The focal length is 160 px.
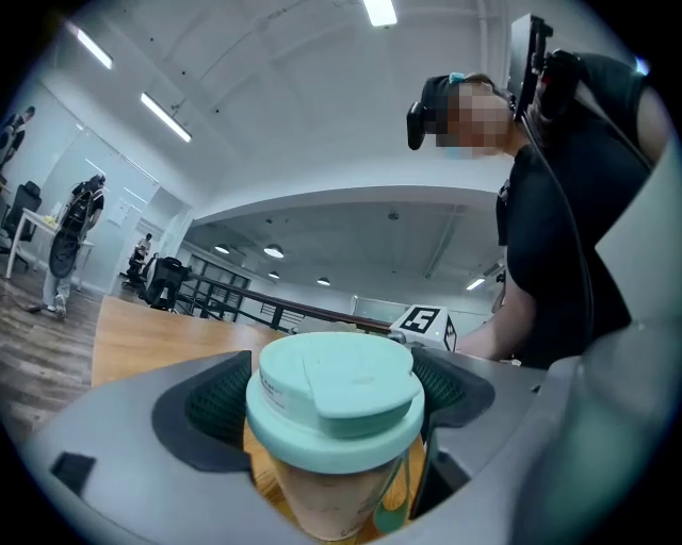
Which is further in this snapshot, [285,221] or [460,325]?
[460,325]

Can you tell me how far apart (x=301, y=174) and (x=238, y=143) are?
2.132 metres

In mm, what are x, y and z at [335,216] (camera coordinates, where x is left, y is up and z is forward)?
(68, 1334, 3704)

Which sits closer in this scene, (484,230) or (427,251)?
(484,230)

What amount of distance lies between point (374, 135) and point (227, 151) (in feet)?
10.245

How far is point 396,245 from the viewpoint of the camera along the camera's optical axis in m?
4.244

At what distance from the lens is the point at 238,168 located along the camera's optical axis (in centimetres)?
287.1

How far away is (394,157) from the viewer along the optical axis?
1.474m

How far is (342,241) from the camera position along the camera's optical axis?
4648 mm

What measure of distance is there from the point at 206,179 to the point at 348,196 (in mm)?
3664

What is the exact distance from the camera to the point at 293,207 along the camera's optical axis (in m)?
1.960

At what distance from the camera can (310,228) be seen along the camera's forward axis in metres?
4.339

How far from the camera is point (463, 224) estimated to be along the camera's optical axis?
2.837 m

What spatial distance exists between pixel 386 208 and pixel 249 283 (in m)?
6.750

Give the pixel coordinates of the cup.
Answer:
[336, 426]

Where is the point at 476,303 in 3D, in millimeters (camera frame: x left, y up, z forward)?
(-5175, -1181, 4829)

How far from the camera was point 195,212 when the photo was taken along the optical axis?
109.22 inches

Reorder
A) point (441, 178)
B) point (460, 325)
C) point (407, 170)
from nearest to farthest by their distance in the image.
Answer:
point (441, 178) < point (407, 170) < point (460, 325)
